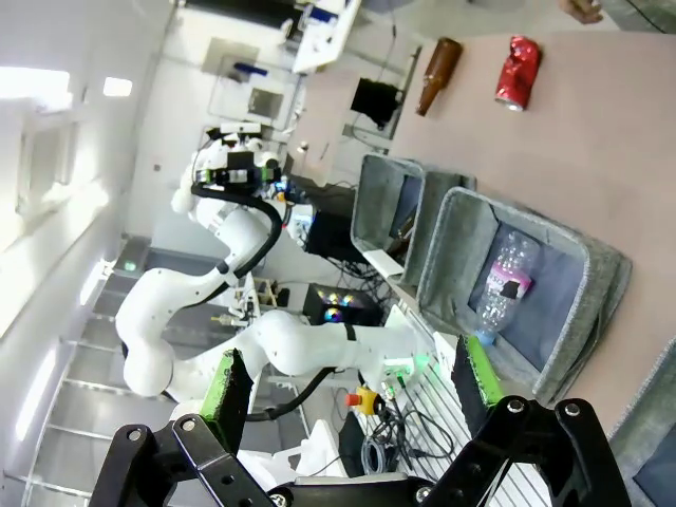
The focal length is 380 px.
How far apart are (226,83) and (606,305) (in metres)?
5.611

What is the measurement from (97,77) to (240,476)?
3.781 m

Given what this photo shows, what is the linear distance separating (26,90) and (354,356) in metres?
2.424

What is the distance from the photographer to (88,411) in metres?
2.734

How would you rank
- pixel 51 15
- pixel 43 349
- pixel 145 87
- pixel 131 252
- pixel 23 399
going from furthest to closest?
pixel 131 252 > pixel 145 87 > pixel 43 349 > pixel 23 399 > pixel 51 15

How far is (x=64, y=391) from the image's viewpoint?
2.752 metres

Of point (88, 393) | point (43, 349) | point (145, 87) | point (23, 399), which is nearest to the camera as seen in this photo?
point (23, 399)

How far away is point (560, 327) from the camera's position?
17.66 inches

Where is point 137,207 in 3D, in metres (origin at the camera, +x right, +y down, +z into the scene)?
(-3.013, -0.797, 5.216)

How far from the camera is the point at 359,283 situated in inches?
106.49

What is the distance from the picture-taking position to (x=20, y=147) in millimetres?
1736

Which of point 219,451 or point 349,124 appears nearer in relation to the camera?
point 219,451

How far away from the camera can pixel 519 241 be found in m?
0.540

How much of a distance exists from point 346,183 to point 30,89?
2.072 meters

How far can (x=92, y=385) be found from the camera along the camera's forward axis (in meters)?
2.970

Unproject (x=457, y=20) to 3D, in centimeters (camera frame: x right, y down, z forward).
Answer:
(79.6, -160.0, 213.5)

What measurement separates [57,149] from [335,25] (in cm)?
223.3

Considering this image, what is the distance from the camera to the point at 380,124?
8.167ft

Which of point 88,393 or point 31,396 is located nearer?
point 31,396

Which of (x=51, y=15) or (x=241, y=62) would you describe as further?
(x=241, y=62)

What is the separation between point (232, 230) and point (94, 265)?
4.059 metres

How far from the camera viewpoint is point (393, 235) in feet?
2.964

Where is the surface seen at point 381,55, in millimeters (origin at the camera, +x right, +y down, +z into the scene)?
(360, -1708, 2885)
